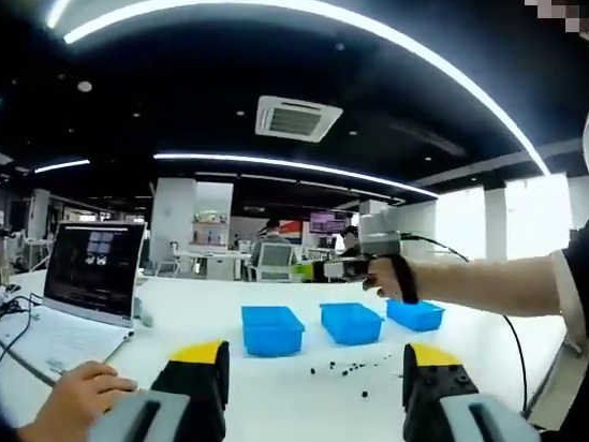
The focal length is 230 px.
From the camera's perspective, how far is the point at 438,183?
3.98 m

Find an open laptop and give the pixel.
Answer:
[85, 286]

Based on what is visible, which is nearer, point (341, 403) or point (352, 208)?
point (341, 403)

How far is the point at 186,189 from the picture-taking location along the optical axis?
4.37 meters

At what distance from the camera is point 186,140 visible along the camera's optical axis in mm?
3185

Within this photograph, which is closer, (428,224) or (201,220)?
(201,220)

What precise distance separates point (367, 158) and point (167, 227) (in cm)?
409.5

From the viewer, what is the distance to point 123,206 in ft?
12.84

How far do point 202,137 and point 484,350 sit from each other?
12.355 ft

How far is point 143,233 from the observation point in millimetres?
441

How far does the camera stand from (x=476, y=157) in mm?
2731

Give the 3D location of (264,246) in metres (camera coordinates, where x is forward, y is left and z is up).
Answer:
(2.782, 0.374, -0.310)

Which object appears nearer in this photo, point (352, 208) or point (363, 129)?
point (363, 129)

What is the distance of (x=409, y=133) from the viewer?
2645mm

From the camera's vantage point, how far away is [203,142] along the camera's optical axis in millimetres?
3312

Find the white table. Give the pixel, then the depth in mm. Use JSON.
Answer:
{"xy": [294, 414], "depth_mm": 202}

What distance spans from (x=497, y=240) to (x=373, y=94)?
11.882 feet

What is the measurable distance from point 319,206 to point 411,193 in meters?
2.11

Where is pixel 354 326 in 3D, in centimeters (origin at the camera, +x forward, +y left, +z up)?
(44.0, -12.9, -22.8)
